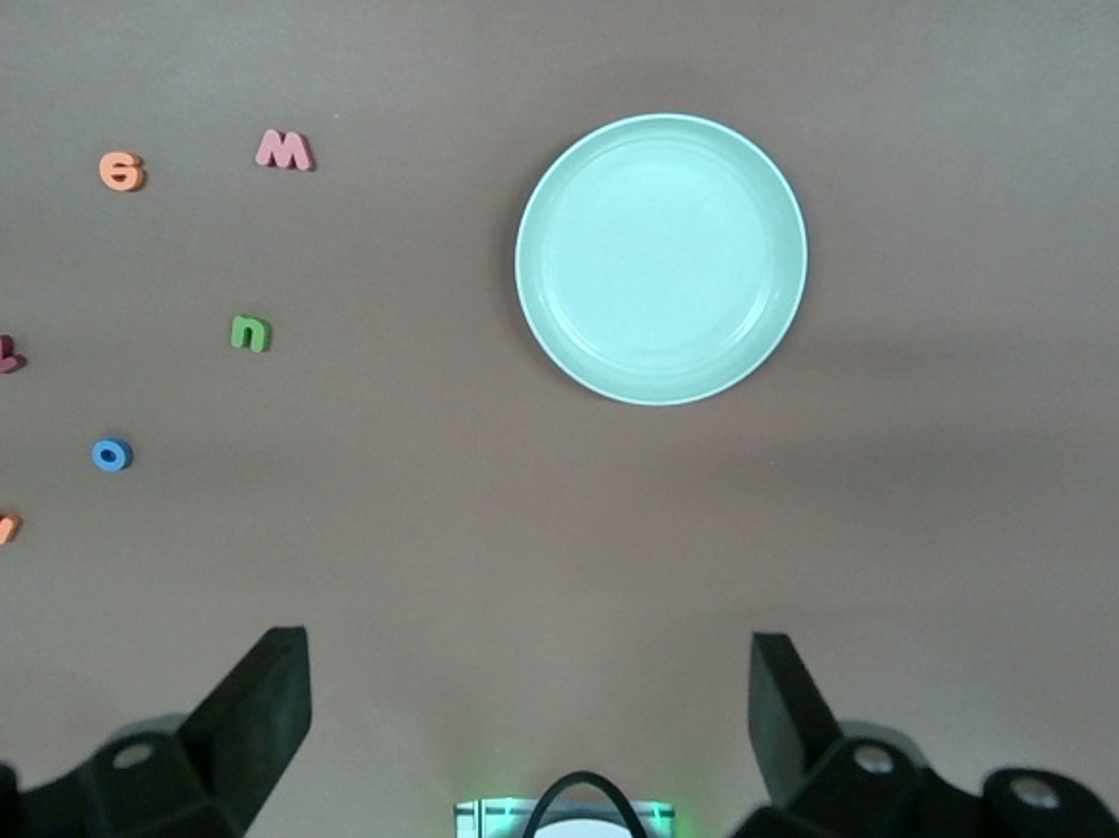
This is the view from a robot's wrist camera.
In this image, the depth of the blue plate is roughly 52.5 cm.
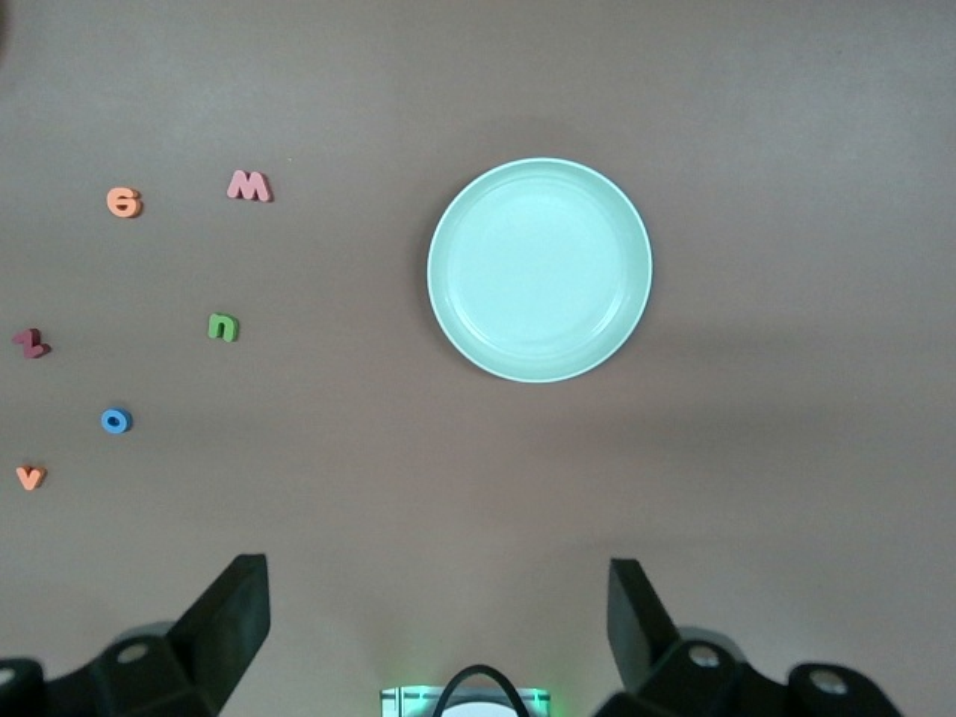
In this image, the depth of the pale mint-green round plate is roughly 52.6 cm.
